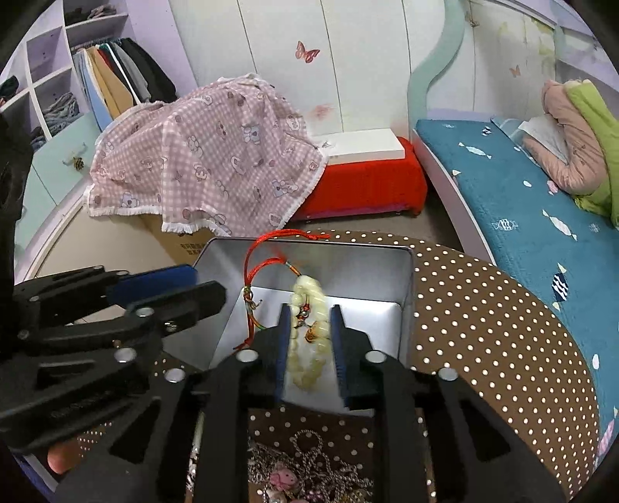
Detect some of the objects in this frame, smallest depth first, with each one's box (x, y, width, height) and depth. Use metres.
silver metal tray: [164, 238, 250, 174]; 0.163 m
pink checkered cloth: [85, 74, 242, 163]; 0.765 m
cardboard box: [140, 214, 74, 51]; 0.936 m
white flat box: [313, 128, 92, 36]; 1.015 m
red fabric stool: [292, 137, 135, 83]; 1.060 m

